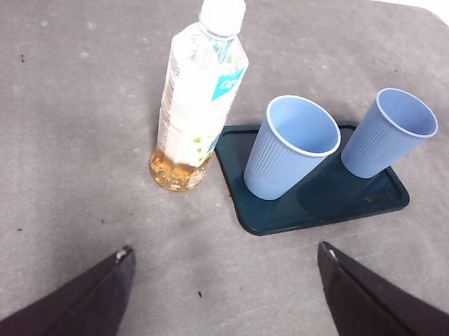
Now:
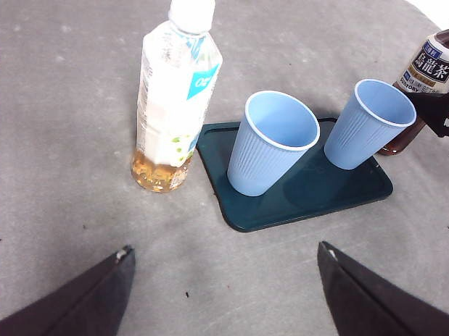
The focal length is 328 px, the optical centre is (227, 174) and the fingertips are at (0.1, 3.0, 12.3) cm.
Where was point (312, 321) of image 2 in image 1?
[323, 329]
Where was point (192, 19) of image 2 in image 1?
[222, 22]
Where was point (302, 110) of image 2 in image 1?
[323, 116]
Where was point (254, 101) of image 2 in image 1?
[276, 105]
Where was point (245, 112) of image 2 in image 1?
[266, 116]
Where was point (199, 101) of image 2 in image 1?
[222, 102]
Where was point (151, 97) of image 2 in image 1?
[175, 96]
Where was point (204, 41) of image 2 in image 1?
[232, 44]
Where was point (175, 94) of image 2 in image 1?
[200, 94]
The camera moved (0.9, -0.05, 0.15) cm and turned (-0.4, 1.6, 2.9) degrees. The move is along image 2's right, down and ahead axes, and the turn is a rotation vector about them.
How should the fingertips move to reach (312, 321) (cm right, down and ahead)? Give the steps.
Same point in image 1: (323, 329)
Lens distortion: small
Corrected for the turn = (323, 329) rotated by (0.4, -1.6, -2.9) degrees = (320, 320)
Shift in x = 320 - 312 = 8 px, too small to triangulate
Depth by eye ≈ 33.8 cm
Right of the camera = (x - centre x) × depth / focal length = (312 - 227) × 33.8 / 328 = 8.8 cm
Down from the camera = (y - centre y) × depth / focal length = (321 - 174) × 33.8 / 328 = 15.1 cm
Offset = (right, down, depth) - fingertips = (8.8, 15.1, 33.8) - (0.1, 3.0, 12.3) = (8.7, 12.1, 21.5) cm
Between the fingers? no
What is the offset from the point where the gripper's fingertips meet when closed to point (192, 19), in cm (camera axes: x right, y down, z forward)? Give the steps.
Same point in image 1: (222, 22)
Lens distortion: small
Corrected for the turn = (222, 22) rotated by (0.4, -1.6, -2.9) degrees = (205, 20)
Shift in x = 205 - 192 = 13 px
Pixels from centre = 205 - 227 = -22 px
Depth = (focal length × move right - pixels from centre × move ahead) / shift = (328 × 0.9 - (-22) × 0.15) / 13 = (295.2 - (-3.3)) / 13 = 298.5 / 13 = 23.0 cm
Right of the camera = (x - centre x) × depth / focal length = (192 - 227) × 23.0 / 328 = -2.5 cm
Down from the camera = (y - centre y) × depth / focal length = (19 - 174) × 23.0 / 328 = -10.9 cm
Offset = (right, down, depth) - fingertips = (-2.5, -10.9, 23.0) - (0.1, 3.0, 12.3) = (-2.6, -13.9, 10.7) cm
Between the fingers? no
